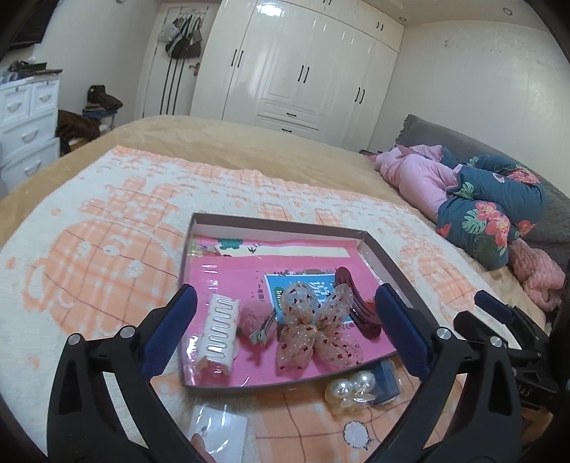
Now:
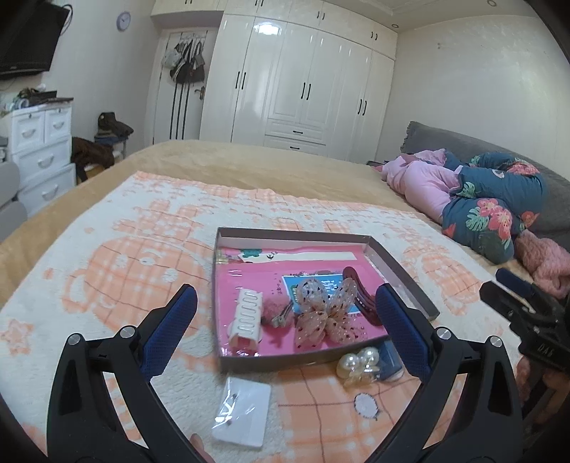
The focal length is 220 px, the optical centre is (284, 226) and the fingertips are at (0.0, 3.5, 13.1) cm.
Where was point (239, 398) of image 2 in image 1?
[210, 432]
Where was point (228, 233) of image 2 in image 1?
[204, 219]
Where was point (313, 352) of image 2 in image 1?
[298, 380]
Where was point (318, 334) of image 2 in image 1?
[305, 354]
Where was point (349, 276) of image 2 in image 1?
[343, 280]
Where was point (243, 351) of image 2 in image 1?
[215, 372]
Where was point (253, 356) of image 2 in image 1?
[225, 383]
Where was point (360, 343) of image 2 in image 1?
[353, 367]
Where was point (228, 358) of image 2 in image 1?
[194, 387]
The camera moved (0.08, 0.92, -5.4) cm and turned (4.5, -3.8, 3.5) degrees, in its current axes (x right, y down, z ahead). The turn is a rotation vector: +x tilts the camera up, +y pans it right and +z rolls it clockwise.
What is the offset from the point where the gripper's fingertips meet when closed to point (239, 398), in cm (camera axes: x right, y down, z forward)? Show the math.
In image 1: (210, 432)
Lens distortion: too large to triangulate
Estimated depth ≈ 14.1 cm
Right of the camera ≈ -3.8 cm
Down from the camera ≈ 14.5 cm
From the fingertips = (right, down, depth) - fingertips = (-3.8, 14.5, 14.1) - (0.0, 3.5, 13.1) = (-3.8, 11.0, 1.0) cm
Is that point where the fingertips would close? no
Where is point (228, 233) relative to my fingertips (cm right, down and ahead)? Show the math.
In image 1: (204, 219)
Lens distortion: small
With the camera's turn undone = (204, 219) rotated by (-4.5, 3.8, -3.5) degrees = (220, 241)
Disparity in x = 220 - 228 = -8 px, too small to triangulate
Estimated depth ≈ 35.4 cm
Right of the camera ≈ -9.3 cm
Down from the camera ≈ 1.0 cm
From the fingertips = (right, down, depth) - fingertips = (-9.3, 1.0, 35.4) - (0.0, 3.5, 13.1) = (-9.3, -2.5, 22.3) cm
Is that point where the fingertips would close? no
